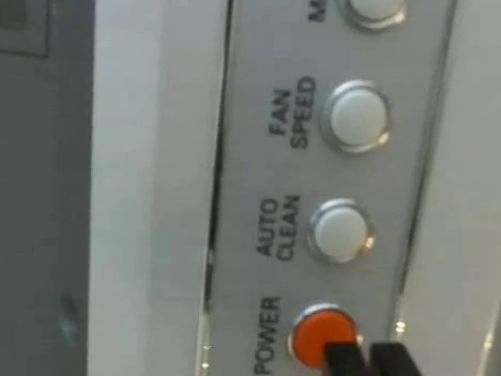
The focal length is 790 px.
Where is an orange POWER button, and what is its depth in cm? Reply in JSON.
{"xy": [324, 325], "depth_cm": 18.0}
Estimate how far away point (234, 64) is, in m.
0.159
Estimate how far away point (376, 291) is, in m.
0.182
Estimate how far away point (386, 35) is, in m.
0.161
